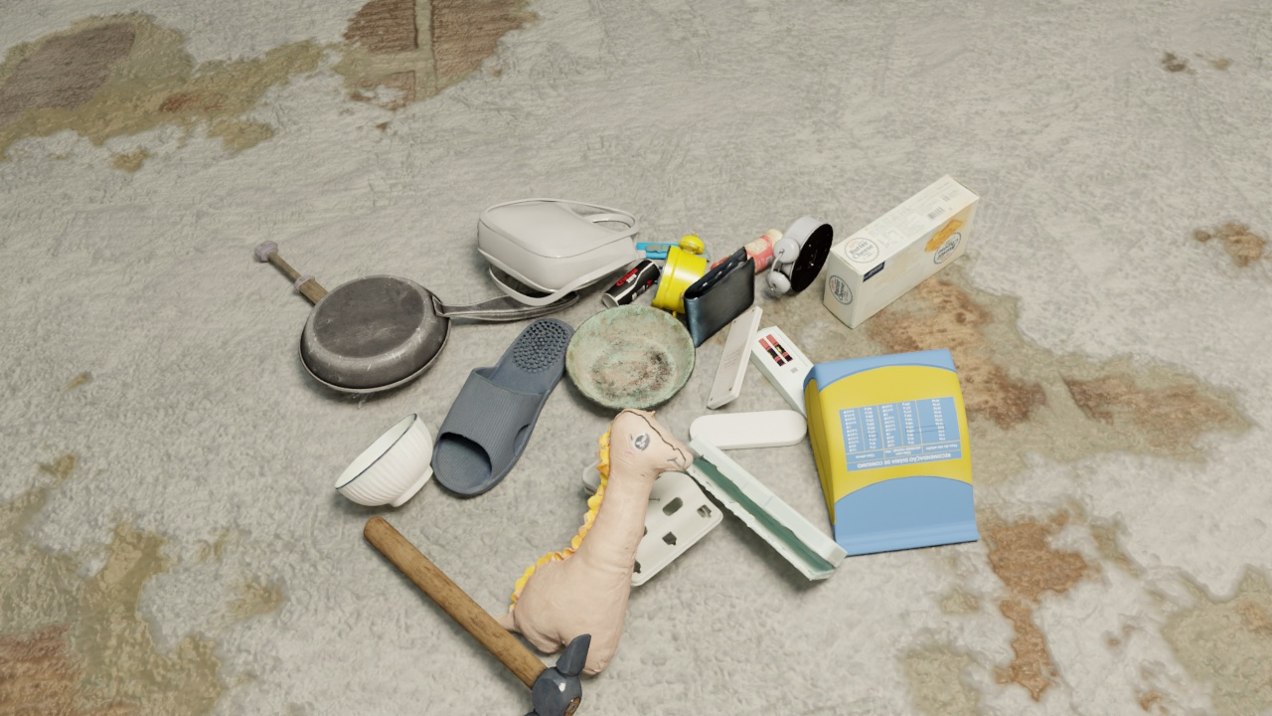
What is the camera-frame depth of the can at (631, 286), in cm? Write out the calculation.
Edge pixels: (606, 307), (657, 264)
True size across the view: about 8.7 cm
Size in the image = sqrt((657 - 606)^2 + (307 - 264)^2) = 67 px
Focal length: about 910 px
Depth = focal length * true size / size in the image = 910 * 8.7 / 67 = 118.2 cm
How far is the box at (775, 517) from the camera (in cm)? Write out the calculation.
Edge pixels: (689, 445), (835, 571)
True size across the view: about 20.5 cm
Size in the image = sqrt((835 - 689)^2 + (571 - 445)^2) = 193 px
Depth = focal length * true size / size in the image = 910 * 20.5 / 193 = 96.7 cm
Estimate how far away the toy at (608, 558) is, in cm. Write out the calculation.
Edge pixels: (670, 432), (543, 653)
True size across the view: about 25.4 cm
Size in the image = sqrt((670 - 543)^2 + (653 - 432)^2) = 255 px
Depth = focal length * true size / size in the image = 910 * 25.4 / 255 = 90.6 cm
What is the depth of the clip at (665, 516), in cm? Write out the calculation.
Edge pixels: (593, 461), (671, 562)
True size across the view: about 13.8 cm
Size in the image = sqrt((671 - 593)^2 + (562 - 461)^2) = 128 px
Depth = focal length * true size / size in the image = 910 * 13.8 / 128 = 98.1 cm
